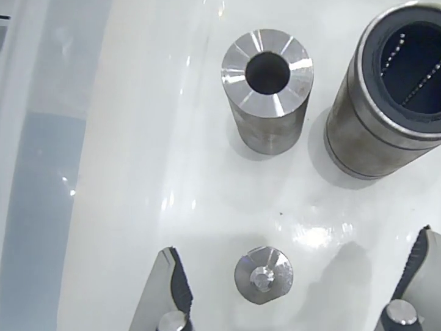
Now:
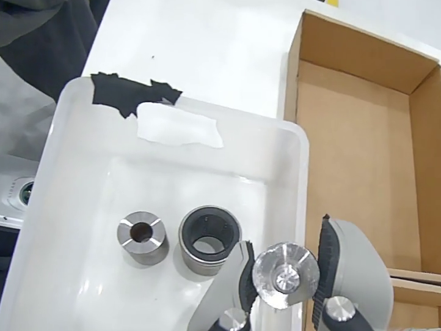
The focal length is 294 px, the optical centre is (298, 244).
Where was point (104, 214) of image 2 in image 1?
[196, 62]
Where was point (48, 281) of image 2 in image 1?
[119, 173]
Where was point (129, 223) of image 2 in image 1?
[244, 53]
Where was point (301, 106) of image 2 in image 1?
out of view
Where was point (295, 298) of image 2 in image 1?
moved
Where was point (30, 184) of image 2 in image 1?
hidden
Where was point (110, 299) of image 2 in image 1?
[211, 208]
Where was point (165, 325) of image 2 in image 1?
[296, 257]
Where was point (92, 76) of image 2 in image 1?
out of view
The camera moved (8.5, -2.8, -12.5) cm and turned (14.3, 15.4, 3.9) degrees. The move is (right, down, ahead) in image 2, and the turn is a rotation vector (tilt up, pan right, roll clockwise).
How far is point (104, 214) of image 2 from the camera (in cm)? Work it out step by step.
Same point in image 1: (196, 62)
Lens distortion: too large to triangulate
Depth ≈ 28.9 cm
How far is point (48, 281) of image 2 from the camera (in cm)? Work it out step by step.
Same point in image 1: (119, 173)
Lens distortion: too large to triangulate
Depth ≈ 26.0 cm
